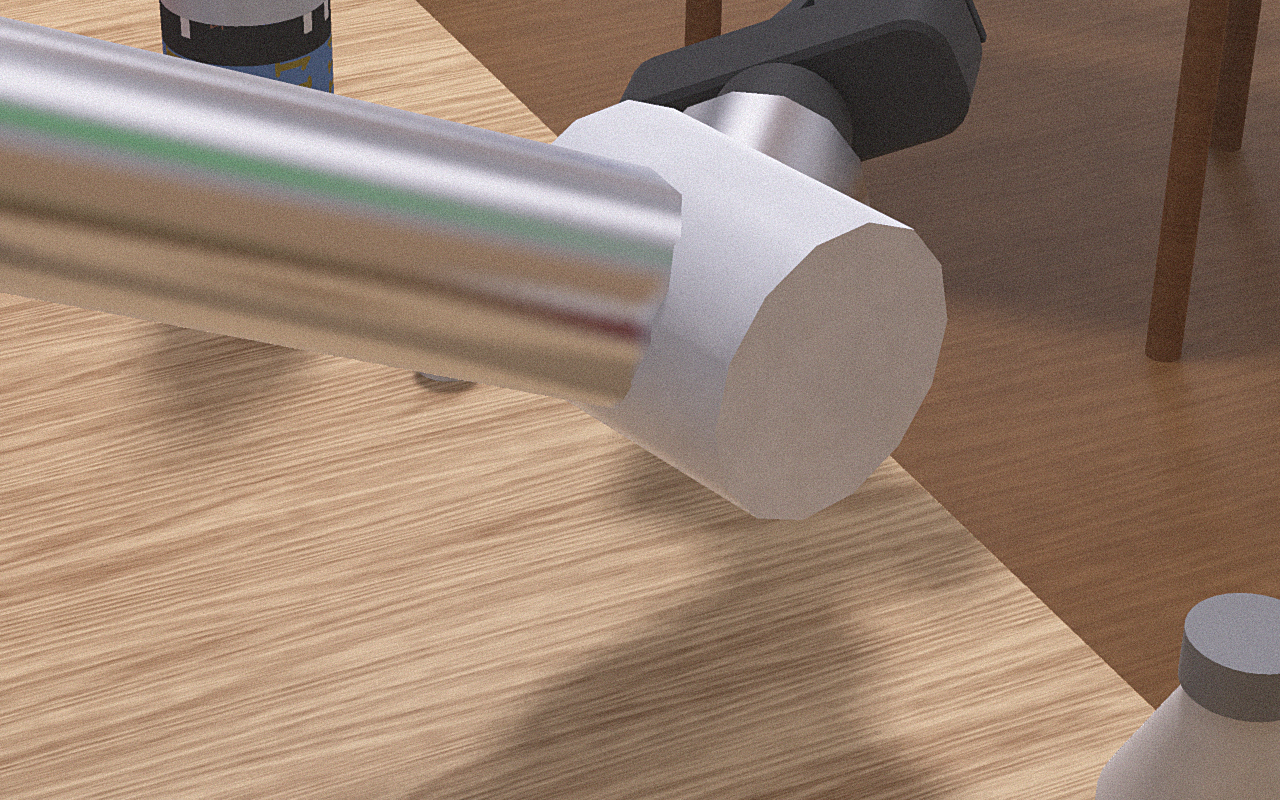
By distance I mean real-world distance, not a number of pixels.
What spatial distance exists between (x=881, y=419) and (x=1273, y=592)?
1.24 metres

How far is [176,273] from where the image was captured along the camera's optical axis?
2.438 feet

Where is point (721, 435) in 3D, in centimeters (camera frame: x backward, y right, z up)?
(-78.8, 2.2, -1.0)

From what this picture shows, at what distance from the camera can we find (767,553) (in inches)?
37.28

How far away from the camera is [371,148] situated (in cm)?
76.3

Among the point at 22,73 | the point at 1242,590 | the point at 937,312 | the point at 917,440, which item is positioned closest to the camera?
the point at 22,73

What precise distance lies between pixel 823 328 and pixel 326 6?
12.08 inches

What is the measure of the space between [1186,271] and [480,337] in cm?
152.3

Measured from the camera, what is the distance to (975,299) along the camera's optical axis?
2.35 m

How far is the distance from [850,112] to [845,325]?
0.15 meters

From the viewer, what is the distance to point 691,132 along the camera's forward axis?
2.749 ft

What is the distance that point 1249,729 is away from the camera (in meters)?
0.64

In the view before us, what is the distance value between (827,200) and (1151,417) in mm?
1440

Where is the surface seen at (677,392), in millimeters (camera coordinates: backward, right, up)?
(-794, 10, 2)

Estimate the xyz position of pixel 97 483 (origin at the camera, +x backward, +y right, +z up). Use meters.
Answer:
(-0.974, -0.181, -0.028)

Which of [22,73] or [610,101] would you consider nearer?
[22,73]

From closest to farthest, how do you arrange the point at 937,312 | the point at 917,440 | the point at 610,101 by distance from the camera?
the point at 937,312
the point at 917,440
the point at 610,101

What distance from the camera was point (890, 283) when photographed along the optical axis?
812 millimetres

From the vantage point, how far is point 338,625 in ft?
2.98

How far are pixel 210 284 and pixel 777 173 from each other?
0.551 feet

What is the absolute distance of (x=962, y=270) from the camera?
239.1cm

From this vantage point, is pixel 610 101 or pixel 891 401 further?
pixel 610 101
